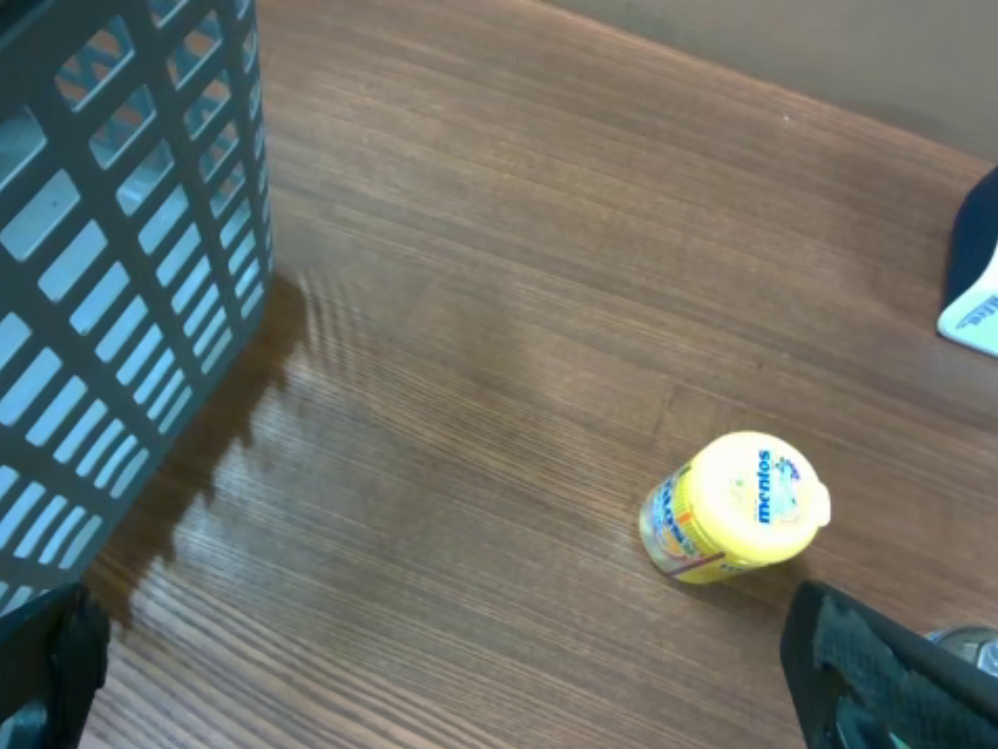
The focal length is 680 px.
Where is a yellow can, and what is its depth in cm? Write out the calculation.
Location: (734, 512)
Edge pixels: (691, 462), (772, 563)
Span in pixels = sqrt((772 - 691)^2 + (563 - 462)^2) = 129 px
Physical span: about 5.2 cm
Distance = focal length * physical span / span in pixels = 680 * 5.2 / 129 = 27.4 cm
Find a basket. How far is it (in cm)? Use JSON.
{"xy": [22, 238], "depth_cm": 18.0}
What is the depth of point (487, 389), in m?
0.404
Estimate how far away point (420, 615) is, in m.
0.348
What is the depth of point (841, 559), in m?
0.373
